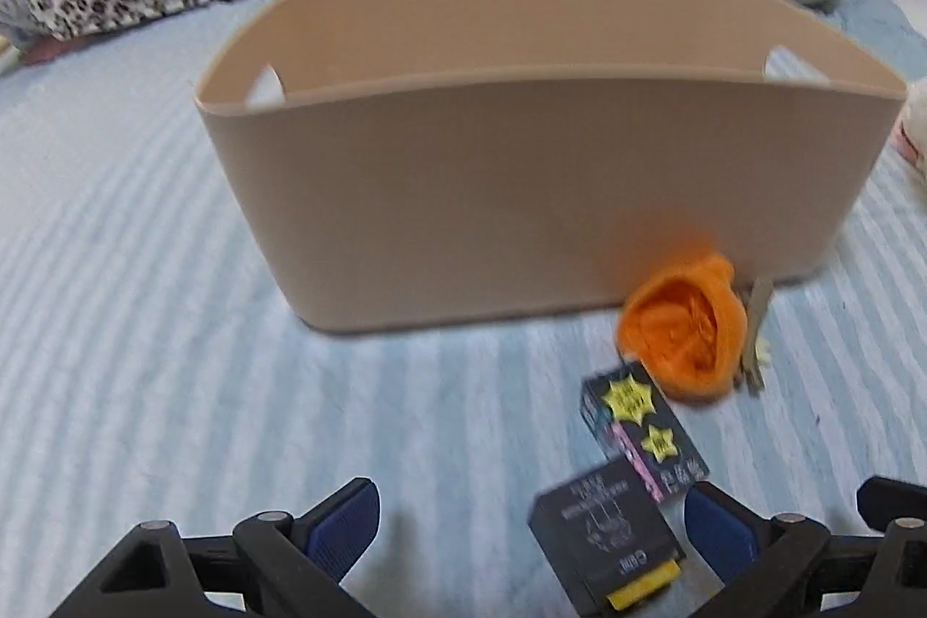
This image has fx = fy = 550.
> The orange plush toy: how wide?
Looks like 5.2 cm.
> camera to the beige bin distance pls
About 15.5 cm.
